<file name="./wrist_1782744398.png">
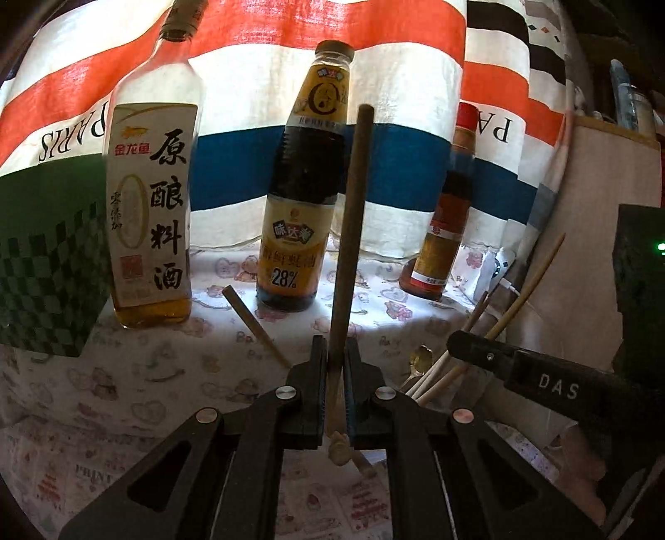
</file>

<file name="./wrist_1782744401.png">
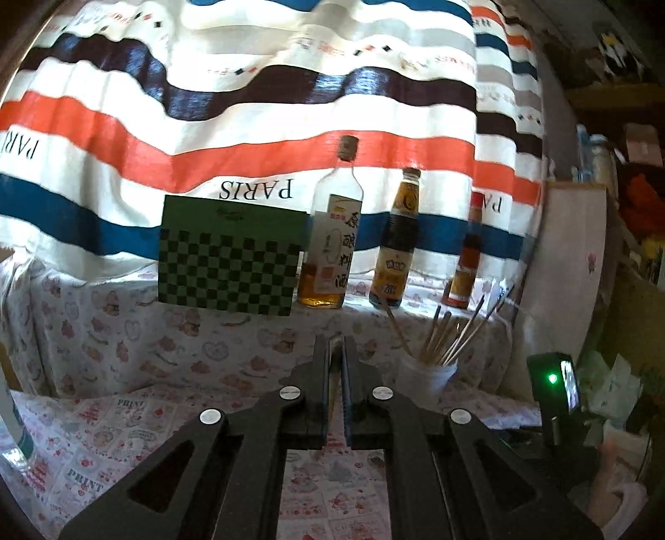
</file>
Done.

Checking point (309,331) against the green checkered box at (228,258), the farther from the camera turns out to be point (309,331).
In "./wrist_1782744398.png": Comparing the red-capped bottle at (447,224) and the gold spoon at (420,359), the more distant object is the red-capped bottle.
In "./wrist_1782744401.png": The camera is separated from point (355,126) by 35 cm.
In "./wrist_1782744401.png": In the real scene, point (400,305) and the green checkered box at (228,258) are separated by 31 cm, point to point.
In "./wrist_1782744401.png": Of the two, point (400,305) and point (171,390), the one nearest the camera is point (171,390).
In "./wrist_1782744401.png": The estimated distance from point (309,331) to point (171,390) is 23 cm.
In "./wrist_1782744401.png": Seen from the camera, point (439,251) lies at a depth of 40 cm.
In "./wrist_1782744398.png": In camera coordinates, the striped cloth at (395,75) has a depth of 15 cm.
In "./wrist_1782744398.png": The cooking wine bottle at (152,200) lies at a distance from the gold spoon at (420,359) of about 25 cm.
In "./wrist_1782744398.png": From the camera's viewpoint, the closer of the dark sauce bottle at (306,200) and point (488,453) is point (488,453).
